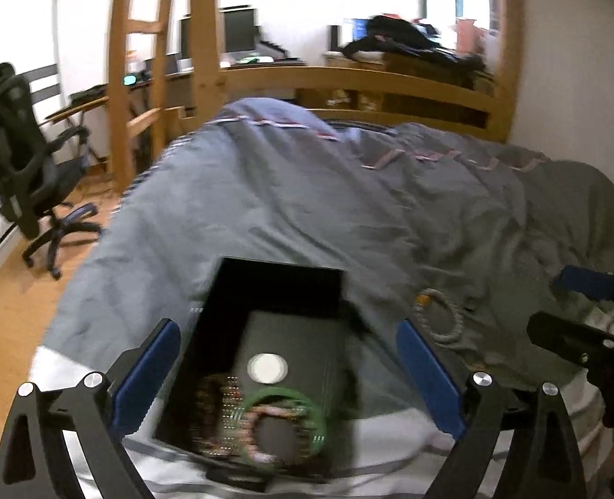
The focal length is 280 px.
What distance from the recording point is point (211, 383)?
21.1cm

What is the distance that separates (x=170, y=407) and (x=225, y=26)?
6.537 ft

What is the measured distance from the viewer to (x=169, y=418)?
0.489 feet

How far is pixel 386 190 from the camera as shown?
0.45m

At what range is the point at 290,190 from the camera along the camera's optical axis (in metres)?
0.38

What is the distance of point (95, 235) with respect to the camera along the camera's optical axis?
123.1 cm

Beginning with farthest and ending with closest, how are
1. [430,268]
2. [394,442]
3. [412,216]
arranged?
1. [412,216]
2. [430,268]
3. [394,442]

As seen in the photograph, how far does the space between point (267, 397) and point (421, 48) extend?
3.962 feet

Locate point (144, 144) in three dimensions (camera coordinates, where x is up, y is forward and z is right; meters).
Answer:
(0.797, 1.724, -1.212)

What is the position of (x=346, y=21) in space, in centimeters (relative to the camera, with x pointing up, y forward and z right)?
(153.9, 139.9, 29.6)

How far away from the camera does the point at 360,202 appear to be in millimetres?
369

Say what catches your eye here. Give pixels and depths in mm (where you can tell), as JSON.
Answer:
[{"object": "green bangle", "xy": [288, 425]}, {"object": "office chair", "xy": [19, 160]}, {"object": "open black jewelry box", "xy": [275, 290], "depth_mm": 268}]

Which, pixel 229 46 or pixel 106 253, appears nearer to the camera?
pixel 106 253

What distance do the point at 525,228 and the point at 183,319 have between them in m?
0.55

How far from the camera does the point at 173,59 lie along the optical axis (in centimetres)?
138.7

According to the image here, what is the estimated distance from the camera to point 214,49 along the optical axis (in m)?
0.62

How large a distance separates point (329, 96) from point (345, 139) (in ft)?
4.54

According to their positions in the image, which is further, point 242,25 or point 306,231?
point 242,25
